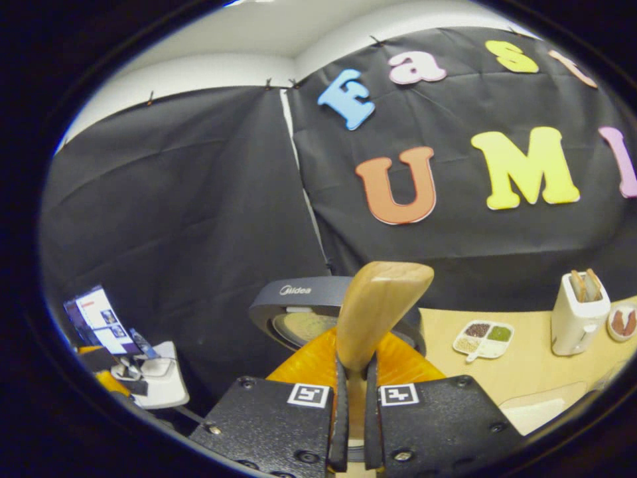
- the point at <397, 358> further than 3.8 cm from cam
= yes
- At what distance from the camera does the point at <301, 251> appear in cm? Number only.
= 87.4
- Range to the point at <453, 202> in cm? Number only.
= 60.4
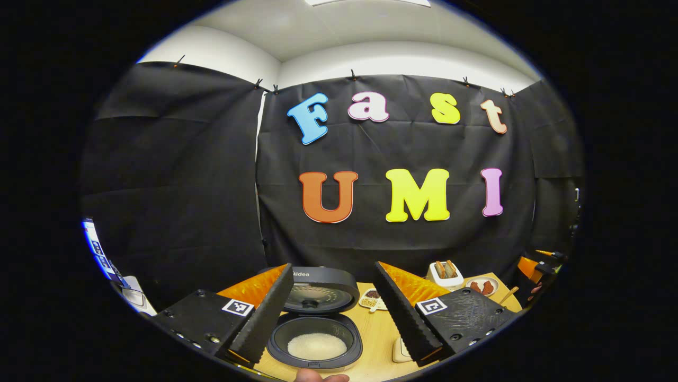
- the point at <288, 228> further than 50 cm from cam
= yes
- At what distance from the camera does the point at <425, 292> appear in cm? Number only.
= 8.1
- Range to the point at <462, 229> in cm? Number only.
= 69.8
